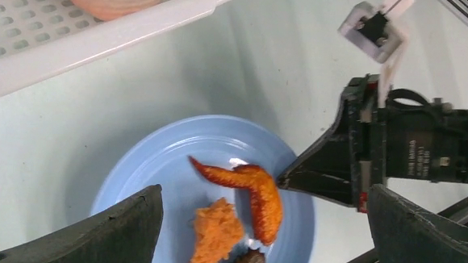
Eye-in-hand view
Does the basket at column 10, row 34 lie on the left-hand or right-hand side of the gripper?
A. right
B. left
-> B. left
How far should the hand move laterally to line up with the blue plate at column 223, row 140?
A. right: 3.7 centimetres
B. left: 3.7 centimetres
-> B. left: 3.7 centimetres
How far ahead of your fingertips is the blue plate at column 223, row 140, counting only the way the gripper faces?
A. 25.3 centimetres
B. 52.3 centimetres
C. 12.2 centimetres
D. 108.1 centimetres
-> C. 12.2 centimetres
What forward distance along the approach axis separates the fingertips from the basket at column 10, row 34?
A. 2.9 centimetres
B. 5.0 centimetres
C. 8.5 centimetres
D. 14.6 centimetres
-> D. 14.6 centimetres
